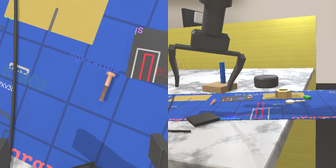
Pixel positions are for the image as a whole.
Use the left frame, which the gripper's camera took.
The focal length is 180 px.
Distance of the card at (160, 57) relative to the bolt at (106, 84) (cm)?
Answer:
It's about 6.1 centimetres.
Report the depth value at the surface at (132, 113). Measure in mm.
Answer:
Roughly 187 millimetres.
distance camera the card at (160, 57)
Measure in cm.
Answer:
Close to 18.4 centimetres.
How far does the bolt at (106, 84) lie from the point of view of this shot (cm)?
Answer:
It's roughly 18.5 centimetres from the lens.
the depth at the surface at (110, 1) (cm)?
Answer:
Its depth is about 19.4 centimetres.
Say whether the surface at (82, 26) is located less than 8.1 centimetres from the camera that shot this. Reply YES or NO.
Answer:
NO.
